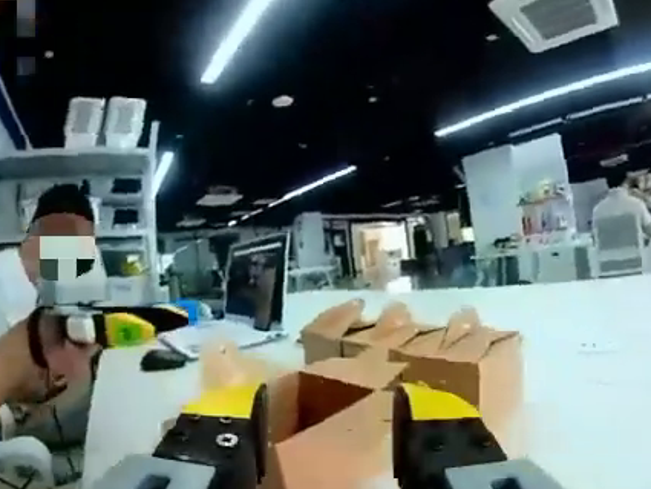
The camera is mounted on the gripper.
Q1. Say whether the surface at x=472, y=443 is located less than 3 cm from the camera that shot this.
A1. No.

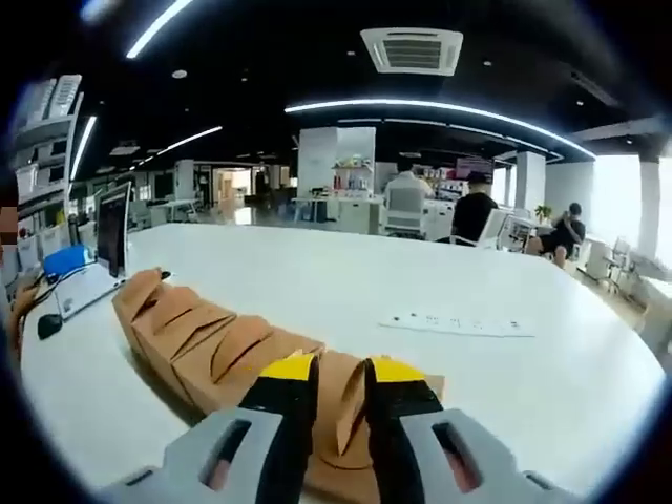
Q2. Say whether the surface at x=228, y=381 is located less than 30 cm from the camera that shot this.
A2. Yes.

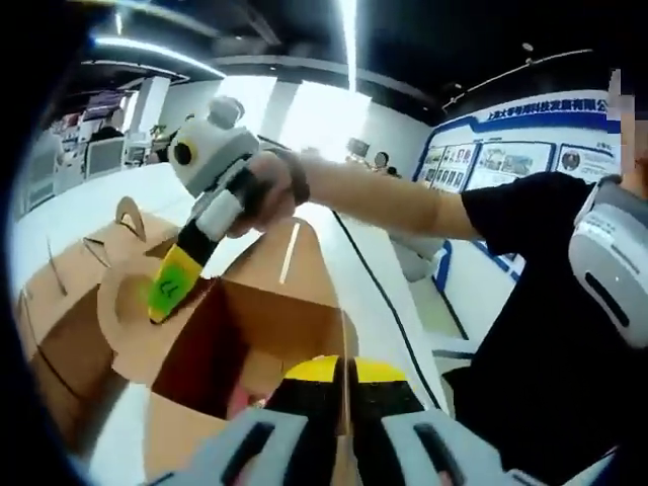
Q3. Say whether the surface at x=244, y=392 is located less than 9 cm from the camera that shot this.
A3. No.

